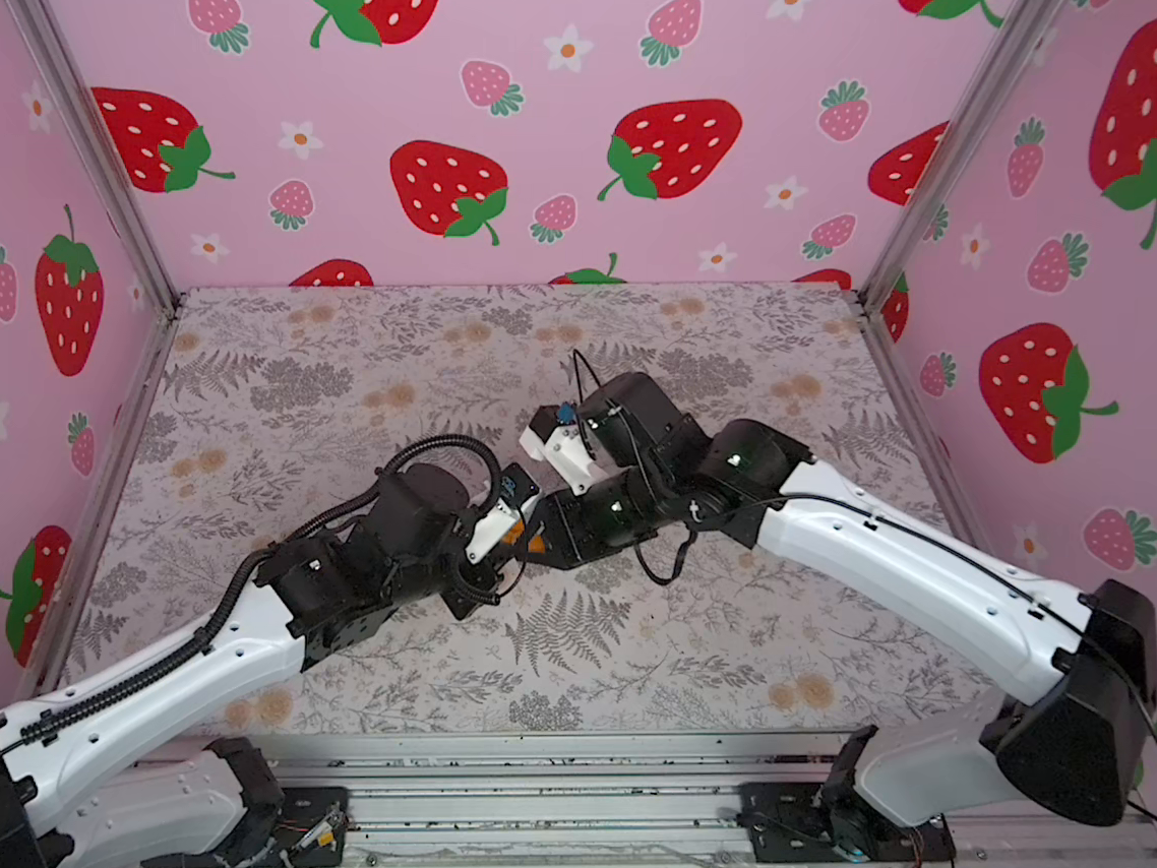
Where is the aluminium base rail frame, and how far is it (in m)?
(638, 835), 0.755 m
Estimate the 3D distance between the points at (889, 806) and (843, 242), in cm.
84.7
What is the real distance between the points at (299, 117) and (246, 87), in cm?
8.0
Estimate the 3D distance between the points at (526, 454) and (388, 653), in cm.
33.6
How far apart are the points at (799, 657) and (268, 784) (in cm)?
59.7
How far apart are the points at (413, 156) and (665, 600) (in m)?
0.699
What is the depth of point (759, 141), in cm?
106.4
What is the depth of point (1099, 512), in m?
0.816
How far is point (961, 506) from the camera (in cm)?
104.7
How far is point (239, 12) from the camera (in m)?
0.917
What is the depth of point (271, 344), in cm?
117.7
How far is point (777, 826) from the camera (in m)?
0.749
